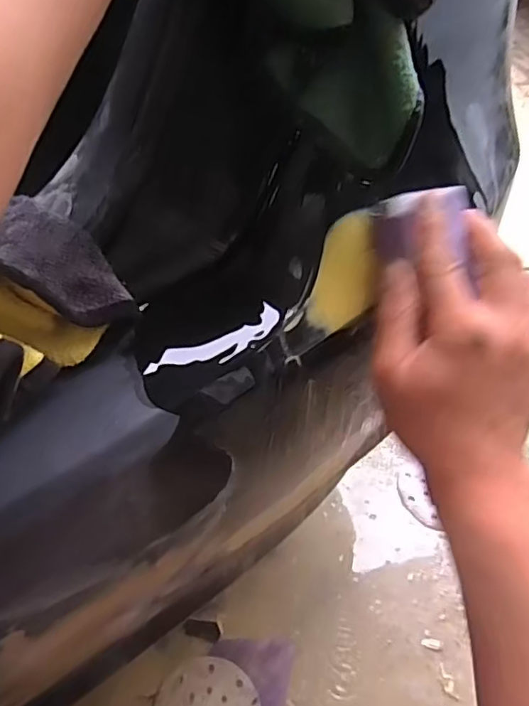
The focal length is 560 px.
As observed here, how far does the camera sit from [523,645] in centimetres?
29.6

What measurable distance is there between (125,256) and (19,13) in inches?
6.77

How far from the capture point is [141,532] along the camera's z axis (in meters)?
0.330

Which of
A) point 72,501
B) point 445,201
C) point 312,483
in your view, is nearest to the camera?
point 72,501

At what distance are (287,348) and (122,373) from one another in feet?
0.328

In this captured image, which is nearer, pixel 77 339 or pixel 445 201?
pixel 77 339

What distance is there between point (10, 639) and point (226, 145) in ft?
1.039

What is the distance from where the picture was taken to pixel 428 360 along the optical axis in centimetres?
33.3

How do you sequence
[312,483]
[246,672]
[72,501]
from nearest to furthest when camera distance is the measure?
[72,501], [312,483], [246,672]

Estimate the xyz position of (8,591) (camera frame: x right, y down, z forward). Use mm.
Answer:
(-136, 127, 289)

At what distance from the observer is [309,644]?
821mm

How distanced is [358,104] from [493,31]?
17.2 cm

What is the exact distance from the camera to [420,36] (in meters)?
0.364

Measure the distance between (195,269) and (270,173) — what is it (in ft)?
0.251

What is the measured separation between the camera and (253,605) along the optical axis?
0.856 m

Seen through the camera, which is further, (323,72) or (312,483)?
(312,483)

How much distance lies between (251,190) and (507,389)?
0.195 metres

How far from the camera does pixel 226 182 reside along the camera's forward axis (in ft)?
1.155

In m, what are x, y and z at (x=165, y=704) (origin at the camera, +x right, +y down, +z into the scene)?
(-0.140, 0.490, 0.763)

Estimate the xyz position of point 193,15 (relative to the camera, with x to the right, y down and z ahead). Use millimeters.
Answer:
(-40, -185, 316)

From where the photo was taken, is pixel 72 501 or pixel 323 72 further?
pixel 323 72

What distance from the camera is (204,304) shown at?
14.53 inches

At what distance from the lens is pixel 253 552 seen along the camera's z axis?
51.3 cm
